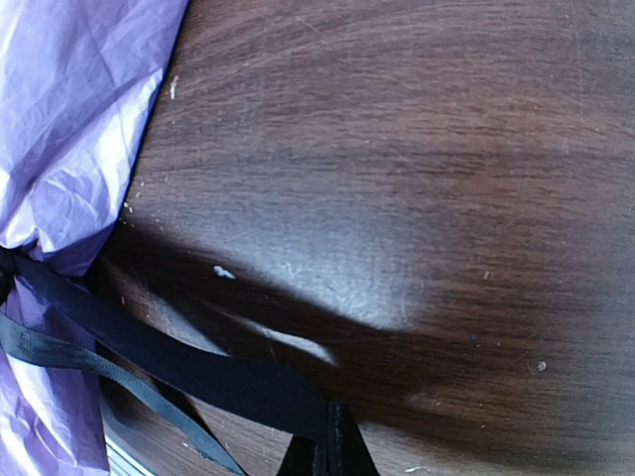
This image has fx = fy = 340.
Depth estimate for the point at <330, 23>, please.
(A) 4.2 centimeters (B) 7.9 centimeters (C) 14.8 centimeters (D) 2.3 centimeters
(B) 7.9 centimeters
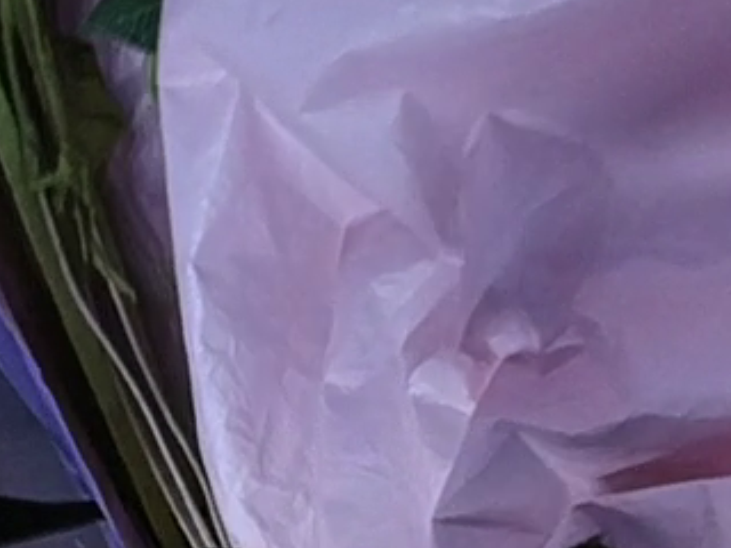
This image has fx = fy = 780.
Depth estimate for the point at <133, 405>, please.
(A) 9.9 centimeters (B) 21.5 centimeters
(B) 21.5 centimeters
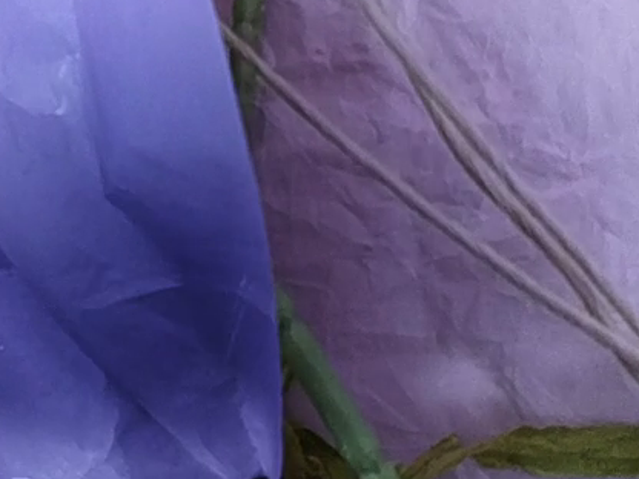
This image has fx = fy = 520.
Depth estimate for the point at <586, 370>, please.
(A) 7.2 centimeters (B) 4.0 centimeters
(A) 7.2 centimeters
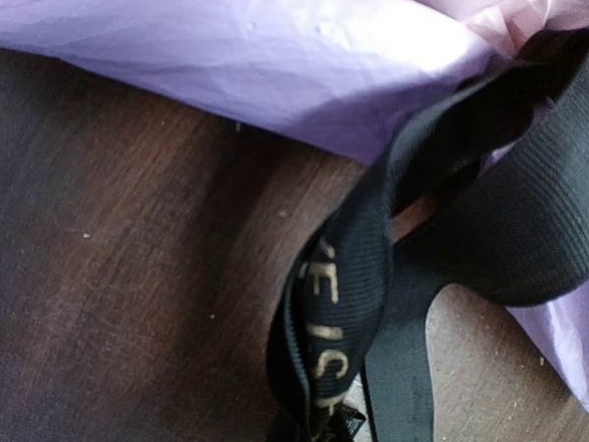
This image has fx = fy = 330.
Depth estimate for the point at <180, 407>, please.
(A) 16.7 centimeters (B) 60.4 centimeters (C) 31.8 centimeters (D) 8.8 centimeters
(D) 8.8 centimeters
